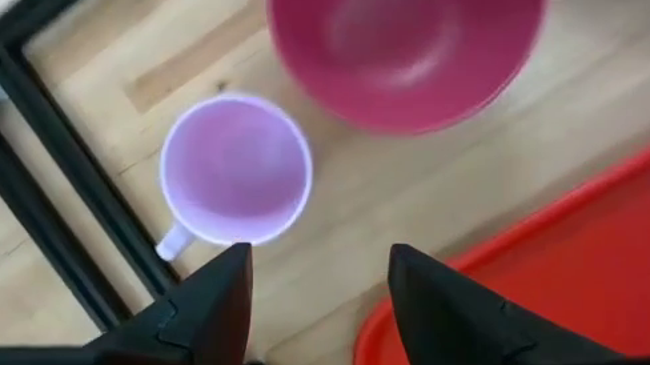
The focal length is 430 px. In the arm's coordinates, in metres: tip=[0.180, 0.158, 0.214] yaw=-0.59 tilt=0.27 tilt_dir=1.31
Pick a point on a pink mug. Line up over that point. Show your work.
Pink mug: pixel (235, 169)
Spot straight below the gripper: (328, 187)
Error right in the picture ≈ -0.069 m
Error up in the picture ≈ 0.014 m
Picture right, in the arm's axes = (cos(yaw), sin(yaw)) = (cos(-0.59), sin(-0.59)) = (0.831, -0.556)
Picture up, in the arm's axes = (-sin(yaw), cos(yaw)) = (0.556, 0.831)
Move = error right * picture right + error up * picture up = -0.069 * (0.831, -0.556) + 0.014 * (0.556, 0.831) = (-0.050, 0.050) m
New position = tip + move = (0.180, 0.158) + (-0.050, 0.050) = (0.130, 0.208) m
Distance to move = sqrt((-0.050)^2 + 0.050^2) = 0.071 m
Lined up before moving (within 0.02 m)? 0.071 >= 0.02, so no
